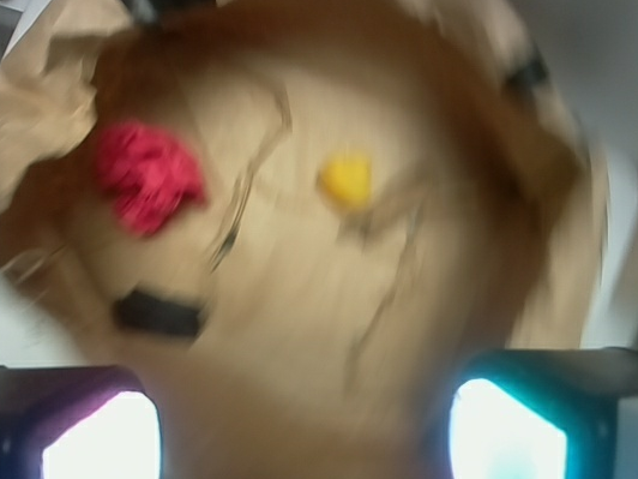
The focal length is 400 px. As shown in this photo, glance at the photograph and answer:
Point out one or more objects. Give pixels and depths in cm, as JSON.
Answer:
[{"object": "yellow duck", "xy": [344, 180], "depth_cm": 25.5}]

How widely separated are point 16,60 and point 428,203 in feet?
0.751

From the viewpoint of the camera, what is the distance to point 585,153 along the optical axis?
17.9 centimetres

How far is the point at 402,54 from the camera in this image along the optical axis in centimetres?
24.0

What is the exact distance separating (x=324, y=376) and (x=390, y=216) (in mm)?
110

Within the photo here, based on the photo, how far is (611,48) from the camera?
28.8 cm

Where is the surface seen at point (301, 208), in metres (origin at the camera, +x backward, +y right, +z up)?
(-0.251, -0.011, 0.020)

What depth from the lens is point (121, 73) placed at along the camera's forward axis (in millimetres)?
232

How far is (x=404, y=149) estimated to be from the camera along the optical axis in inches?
10.36

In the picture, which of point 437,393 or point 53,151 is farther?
point 437,393

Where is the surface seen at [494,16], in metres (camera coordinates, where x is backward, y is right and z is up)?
(-0.165, 0.074, 0.093)

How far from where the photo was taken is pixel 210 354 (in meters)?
0.237

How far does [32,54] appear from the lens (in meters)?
0.130

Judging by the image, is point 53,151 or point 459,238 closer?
point 53,151

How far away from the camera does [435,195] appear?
0.264 meters

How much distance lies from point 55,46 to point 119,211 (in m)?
0.093

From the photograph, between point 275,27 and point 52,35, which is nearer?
point 52,35

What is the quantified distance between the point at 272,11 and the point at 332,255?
0.484 feet
